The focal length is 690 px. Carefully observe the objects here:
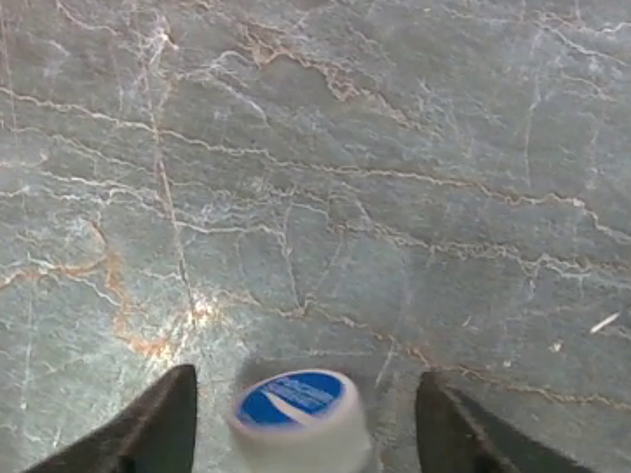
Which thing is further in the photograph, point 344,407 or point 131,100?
point 131,100

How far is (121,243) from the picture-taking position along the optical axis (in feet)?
0.596

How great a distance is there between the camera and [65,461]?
92 mm

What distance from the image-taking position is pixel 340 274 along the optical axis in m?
0.175

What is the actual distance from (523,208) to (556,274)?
1.9 centimetres

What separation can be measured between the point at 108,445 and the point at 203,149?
10.1 cm

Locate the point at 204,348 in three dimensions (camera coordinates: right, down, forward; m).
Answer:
(-0.029, 0.029, 0.175)

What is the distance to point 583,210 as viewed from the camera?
17.3 centimetres

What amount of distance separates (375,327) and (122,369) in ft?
0.219

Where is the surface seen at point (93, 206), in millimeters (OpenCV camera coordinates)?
(-59, -8, 184)

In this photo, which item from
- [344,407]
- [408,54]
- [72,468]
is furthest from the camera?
[408,54]

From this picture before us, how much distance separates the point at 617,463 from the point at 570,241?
0.182ft

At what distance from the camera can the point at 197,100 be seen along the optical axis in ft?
0.612

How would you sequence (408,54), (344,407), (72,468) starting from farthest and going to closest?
(408,54) → (344,407) → (72,468)

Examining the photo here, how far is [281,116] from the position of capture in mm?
184

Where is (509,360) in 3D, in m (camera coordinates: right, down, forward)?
(0.048, 0.031, 0.168)

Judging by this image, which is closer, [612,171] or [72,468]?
[72,468]

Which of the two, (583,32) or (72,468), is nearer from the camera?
(72,468)

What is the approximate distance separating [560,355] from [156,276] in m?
0.105

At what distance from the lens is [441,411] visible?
0.121 m

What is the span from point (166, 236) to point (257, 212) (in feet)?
0.082

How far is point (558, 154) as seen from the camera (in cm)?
17.6

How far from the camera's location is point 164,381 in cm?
13.5
